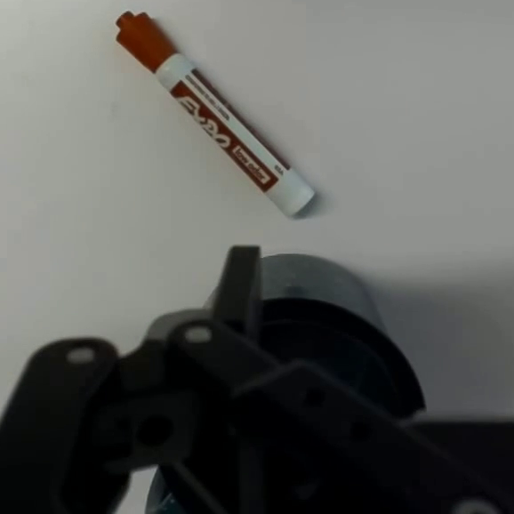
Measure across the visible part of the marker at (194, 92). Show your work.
Actual size ≈ 12.2 cm
Endpoints: (121, 16), (304, 205)
Apparent size = √((304 - 121)² + (205 - 16)²) = 263 px
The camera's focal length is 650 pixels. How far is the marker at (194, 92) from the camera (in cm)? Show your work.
Distance = focal length · actual size / apparent size = 650 · 12.2 / 263 = 30.2 cm
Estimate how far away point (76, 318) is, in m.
0.328
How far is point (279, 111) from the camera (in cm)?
31.5
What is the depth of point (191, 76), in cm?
30.4
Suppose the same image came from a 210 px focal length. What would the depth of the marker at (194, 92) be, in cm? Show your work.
Distance = focal length · actual size / apparent size = 210 · 12.2 / 263 = 9.7 cm
